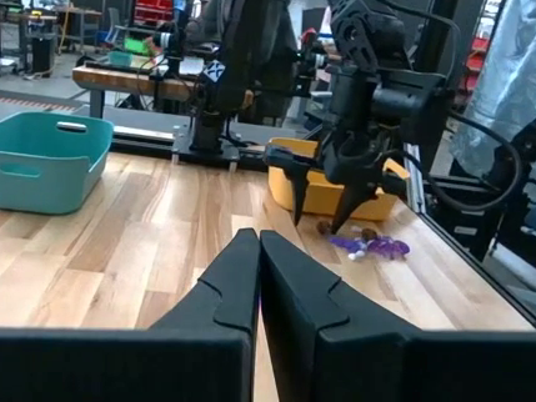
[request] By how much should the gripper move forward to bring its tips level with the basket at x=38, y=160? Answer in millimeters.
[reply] 345
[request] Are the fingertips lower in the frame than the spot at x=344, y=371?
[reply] no
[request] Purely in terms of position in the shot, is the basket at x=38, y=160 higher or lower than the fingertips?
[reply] higher
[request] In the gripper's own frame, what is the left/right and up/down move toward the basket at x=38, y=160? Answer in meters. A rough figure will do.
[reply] left by 0.23; down by 0.08
